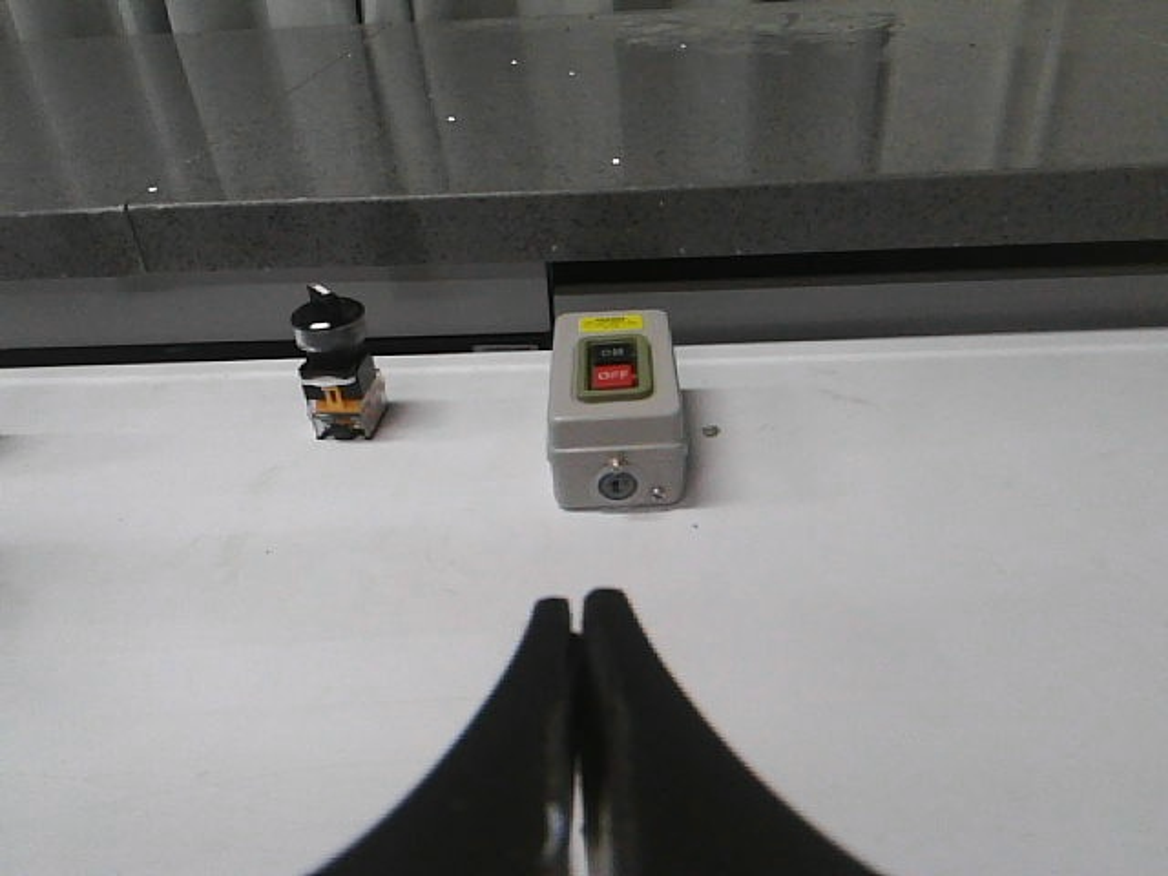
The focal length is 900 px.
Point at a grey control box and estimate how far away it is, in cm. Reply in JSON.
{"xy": [617, 446], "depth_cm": 37.2}
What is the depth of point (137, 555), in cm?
38.7
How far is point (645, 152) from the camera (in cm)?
51.6
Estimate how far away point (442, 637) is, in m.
0.336
